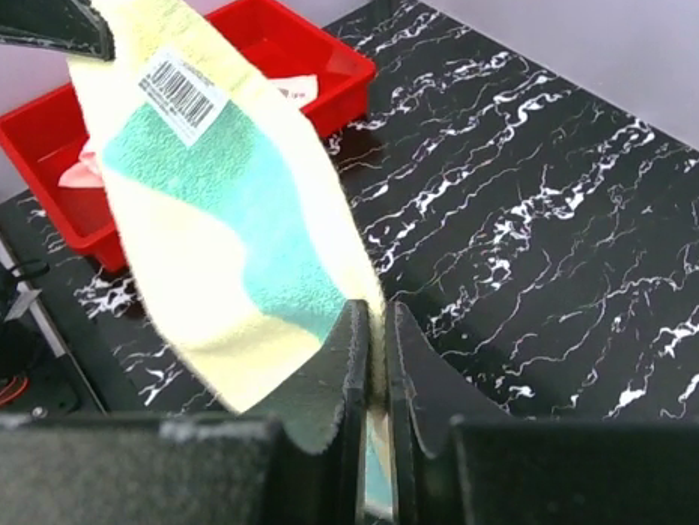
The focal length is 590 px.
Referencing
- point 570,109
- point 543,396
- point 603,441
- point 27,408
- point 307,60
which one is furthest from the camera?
point 307,60

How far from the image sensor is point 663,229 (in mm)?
664

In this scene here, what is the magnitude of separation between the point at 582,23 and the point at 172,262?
74.1 cm

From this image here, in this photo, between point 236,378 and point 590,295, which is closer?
point 236,378

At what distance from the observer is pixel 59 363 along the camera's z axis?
2.131 ft

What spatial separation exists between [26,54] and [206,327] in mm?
739

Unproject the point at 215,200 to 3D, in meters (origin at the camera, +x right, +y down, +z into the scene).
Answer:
(-0.044, -0.020, 0.195)

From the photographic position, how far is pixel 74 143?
2.773 feet

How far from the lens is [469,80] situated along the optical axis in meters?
0.852

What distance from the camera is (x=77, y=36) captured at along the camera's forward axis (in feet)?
0.748

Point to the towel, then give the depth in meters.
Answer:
[221, 232], 0.194 meters

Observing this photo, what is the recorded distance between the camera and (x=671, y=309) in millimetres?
605

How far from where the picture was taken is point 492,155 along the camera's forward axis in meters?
0.759

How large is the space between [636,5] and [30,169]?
763 mm

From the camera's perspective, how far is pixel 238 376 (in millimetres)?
197

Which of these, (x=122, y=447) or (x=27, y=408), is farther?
(x=27, y=408)

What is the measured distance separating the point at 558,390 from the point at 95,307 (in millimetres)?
517

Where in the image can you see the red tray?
(296, 50)

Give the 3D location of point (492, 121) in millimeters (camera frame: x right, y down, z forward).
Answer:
(198, -196, 797)
